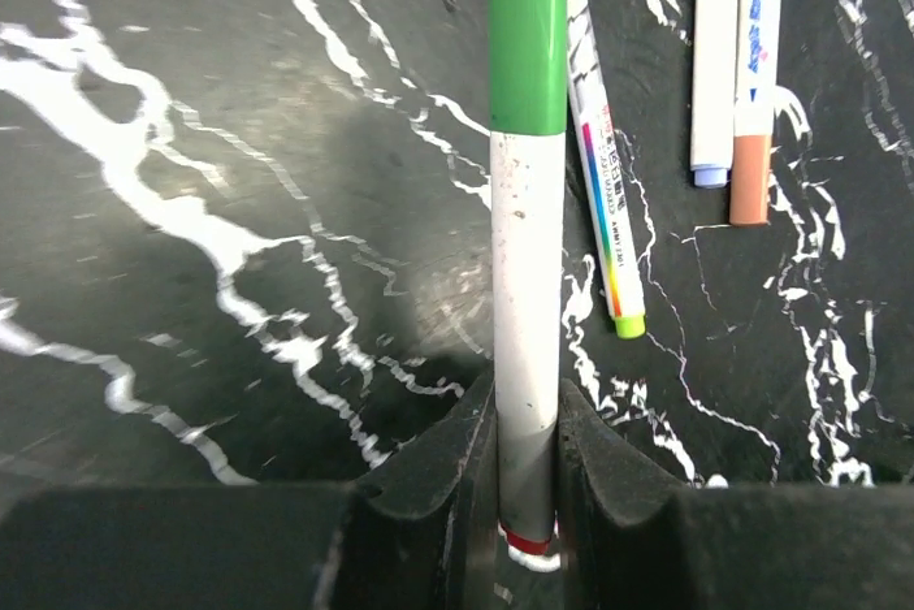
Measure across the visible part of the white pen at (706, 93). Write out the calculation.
Real span ≈ 1.4 cm
Edges: (691, 93), (734, 94)
Apparent span = √((734 - 691)² + (94 - 93)²) = 43 px
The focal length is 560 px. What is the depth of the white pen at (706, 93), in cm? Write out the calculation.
Distance = focal length × real span / apparent span = 560 × 1.4 / 43 = 18.2 cm
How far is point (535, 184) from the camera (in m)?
0.10
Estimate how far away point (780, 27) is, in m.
0.20
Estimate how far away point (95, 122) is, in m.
0.11
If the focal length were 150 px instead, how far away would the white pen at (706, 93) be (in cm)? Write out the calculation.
Distance = focal length × real span / apparent span = 150 × 1.4 / 43 = 4.9 cm
